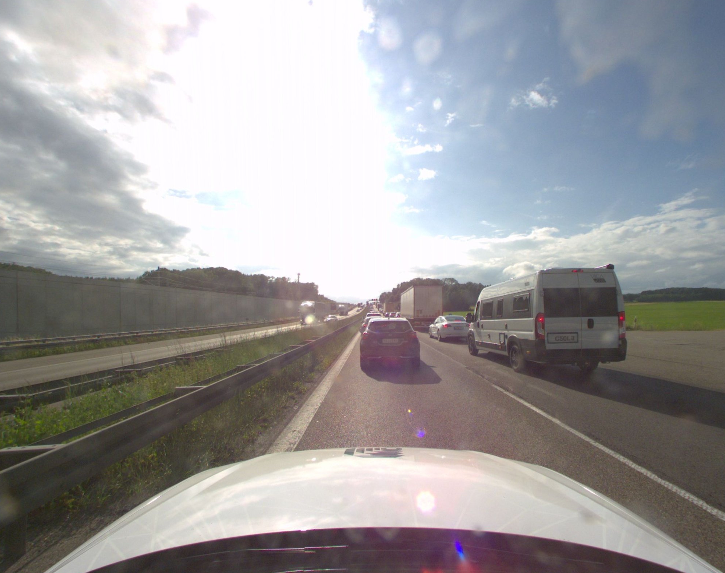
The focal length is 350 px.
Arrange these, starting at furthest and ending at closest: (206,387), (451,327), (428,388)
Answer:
(451,327) > (428,388) > (206,387)

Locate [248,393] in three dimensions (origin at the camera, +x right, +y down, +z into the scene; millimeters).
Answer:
(-1879, 1748, 5737)

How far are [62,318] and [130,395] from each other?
102 feet

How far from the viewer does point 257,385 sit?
20.9 feet

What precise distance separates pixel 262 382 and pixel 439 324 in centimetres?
1465

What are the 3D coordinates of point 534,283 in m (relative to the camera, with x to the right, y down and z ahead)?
(4.01, -0.06, 8.13)

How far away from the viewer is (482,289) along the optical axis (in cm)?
1205

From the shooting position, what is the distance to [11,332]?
80.6ft

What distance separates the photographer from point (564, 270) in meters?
8.08

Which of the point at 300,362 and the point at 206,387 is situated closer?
the point at 206,387

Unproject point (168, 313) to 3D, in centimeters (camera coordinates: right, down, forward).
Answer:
(-2358, 335, 4338)

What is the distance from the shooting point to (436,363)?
427 inches

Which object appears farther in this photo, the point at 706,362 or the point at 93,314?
the point at 93,314

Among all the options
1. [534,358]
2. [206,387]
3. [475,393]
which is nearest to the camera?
[206,387]

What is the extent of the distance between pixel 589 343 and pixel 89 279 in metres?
37.8

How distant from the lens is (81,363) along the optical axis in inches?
596

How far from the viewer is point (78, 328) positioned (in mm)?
30060

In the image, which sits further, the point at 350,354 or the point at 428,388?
the point at 350,354

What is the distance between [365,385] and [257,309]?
240 feet

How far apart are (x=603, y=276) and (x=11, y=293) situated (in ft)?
112

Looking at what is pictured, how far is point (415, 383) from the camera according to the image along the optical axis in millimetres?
7608

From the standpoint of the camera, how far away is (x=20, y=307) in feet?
83.4

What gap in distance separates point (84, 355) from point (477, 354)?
20.9 meters
